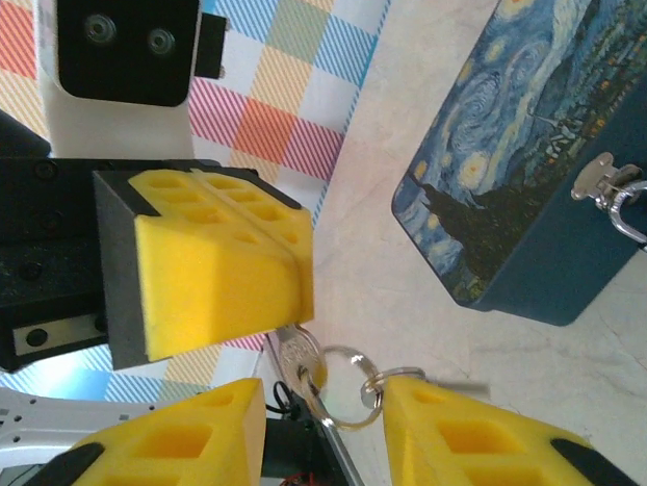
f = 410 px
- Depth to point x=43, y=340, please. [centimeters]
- Looks like 13.2cm.
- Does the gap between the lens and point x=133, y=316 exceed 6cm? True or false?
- True.
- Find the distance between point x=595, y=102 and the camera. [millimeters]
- Looks like 176mm.
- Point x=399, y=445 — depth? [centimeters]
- The camera is 7.3cm from point x=399, y=445.
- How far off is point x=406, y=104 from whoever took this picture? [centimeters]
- I'd say 50.4cm.
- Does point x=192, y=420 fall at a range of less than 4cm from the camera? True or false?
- False.
